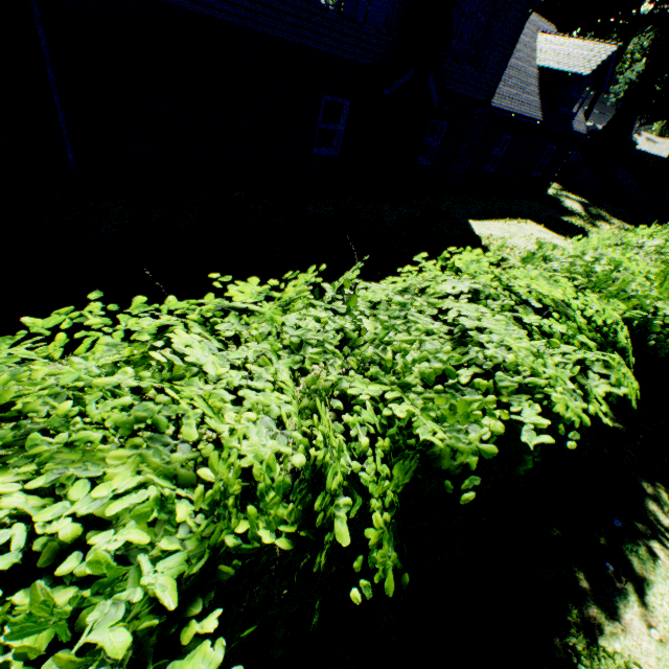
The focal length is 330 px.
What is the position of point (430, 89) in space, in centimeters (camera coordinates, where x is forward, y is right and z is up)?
(1102, 315, 808)

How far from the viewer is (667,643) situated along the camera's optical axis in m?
3.43

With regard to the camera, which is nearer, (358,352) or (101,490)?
(101,490)

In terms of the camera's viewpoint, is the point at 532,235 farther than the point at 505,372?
Yes

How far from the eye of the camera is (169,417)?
8.68 feet

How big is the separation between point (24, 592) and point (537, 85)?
23.4m

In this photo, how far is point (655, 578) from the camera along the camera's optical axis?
3910 mm

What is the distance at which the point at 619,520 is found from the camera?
4430mm

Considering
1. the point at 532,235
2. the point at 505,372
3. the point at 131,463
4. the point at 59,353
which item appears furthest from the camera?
the point at 532,235

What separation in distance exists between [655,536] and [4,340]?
7.17 metres

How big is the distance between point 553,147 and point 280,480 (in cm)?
2401

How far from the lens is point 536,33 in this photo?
18.0m

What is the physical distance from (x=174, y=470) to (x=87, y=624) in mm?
566

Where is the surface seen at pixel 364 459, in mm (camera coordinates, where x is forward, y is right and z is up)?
(2164, 193, -808)

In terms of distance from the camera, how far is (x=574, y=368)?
2469 mm

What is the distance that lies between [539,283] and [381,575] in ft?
11.9

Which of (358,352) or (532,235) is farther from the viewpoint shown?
(532,235)

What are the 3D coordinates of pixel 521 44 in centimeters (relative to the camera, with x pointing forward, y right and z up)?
(1653, 922, 1434)

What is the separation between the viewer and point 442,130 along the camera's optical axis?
1341 cm

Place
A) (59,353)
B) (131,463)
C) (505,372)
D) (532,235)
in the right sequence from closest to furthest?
(131,463), (59,353), (505,372), (532,235)

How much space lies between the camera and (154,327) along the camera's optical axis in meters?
2.19

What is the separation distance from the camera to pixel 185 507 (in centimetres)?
140

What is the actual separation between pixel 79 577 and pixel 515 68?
21810mm
